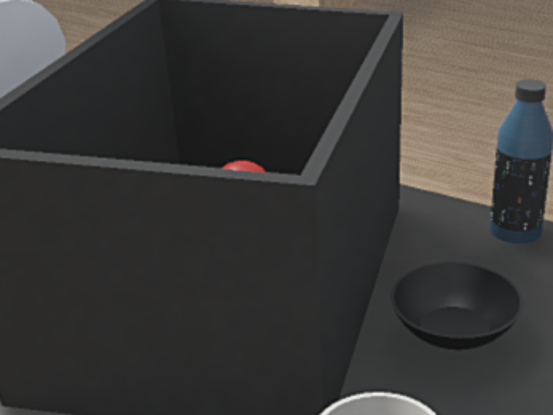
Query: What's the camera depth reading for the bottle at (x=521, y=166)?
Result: about 83.9 centimeters
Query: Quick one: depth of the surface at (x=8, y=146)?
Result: about 67.8 centimeters
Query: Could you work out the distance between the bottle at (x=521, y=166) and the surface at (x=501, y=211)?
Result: about 5.9 centimeters
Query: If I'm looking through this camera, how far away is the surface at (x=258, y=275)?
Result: about 58.3 centimeters
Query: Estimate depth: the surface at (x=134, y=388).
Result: about 66.5 centimeters
